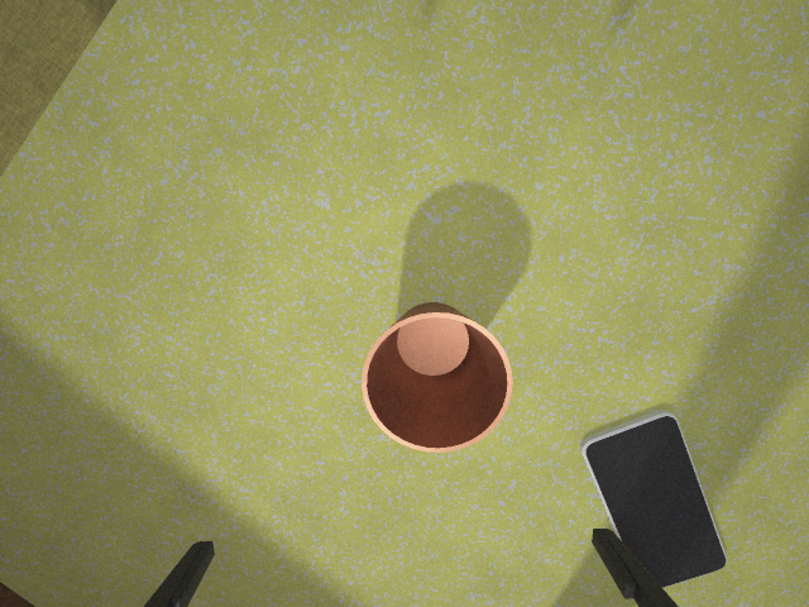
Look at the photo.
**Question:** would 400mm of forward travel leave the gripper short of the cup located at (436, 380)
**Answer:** No.

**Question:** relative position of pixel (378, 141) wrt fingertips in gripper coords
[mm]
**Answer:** left: 14, up: 134 and forward: 214

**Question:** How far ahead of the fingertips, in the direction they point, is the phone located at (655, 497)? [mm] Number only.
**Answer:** 191

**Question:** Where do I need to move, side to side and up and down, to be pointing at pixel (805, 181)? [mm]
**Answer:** right: 283 and up: 106

